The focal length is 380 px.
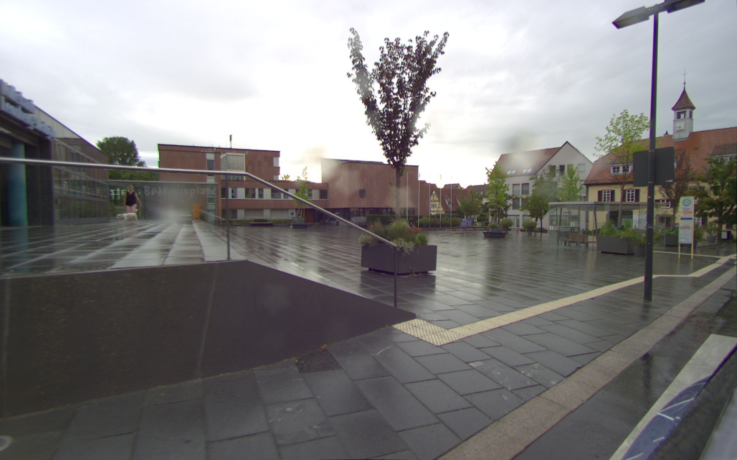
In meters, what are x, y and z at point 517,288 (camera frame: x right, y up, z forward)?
(3.36, -1.31, 8.31)

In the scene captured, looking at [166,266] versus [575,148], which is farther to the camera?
[575,148]

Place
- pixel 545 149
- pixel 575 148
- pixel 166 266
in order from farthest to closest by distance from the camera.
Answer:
pixel 545 149
pixel 575 148
pixel 166 266

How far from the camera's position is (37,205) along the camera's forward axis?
13.7 meters

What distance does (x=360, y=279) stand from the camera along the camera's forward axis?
29.3 ft

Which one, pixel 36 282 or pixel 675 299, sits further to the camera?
pixel 675 299

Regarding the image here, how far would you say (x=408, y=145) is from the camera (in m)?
10.5

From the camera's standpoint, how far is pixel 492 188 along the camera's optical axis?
36555 millimetres

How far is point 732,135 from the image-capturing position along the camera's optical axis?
4290cm

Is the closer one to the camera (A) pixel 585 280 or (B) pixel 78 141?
(A) pixel 585 280

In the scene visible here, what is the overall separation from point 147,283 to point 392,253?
6967 mm

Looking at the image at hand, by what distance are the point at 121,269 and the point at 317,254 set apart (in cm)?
1126

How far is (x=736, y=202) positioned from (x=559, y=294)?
39.6 m

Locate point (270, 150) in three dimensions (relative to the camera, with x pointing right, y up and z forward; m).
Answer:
(-17.55, 13.66, 71.50)

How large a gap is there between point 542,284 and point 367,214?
4772 cm

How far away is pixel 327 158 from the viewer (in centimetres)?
6884

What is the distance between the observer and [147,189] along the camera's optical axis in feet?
127

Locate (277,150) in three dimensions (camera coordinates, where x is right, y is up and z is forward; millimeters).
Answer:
(-16311, 13705, 72134)

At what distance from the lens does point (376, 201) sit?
58989 mm

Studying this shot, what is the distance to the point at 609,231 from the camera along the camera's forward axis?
2079cm

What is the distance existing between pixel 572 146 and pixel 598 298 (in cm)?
7371

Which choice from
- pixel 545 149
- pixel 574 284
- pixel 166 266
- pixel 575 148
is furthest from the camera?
pixel 545 149

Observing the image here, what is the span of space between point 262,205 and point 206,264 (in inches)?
2314
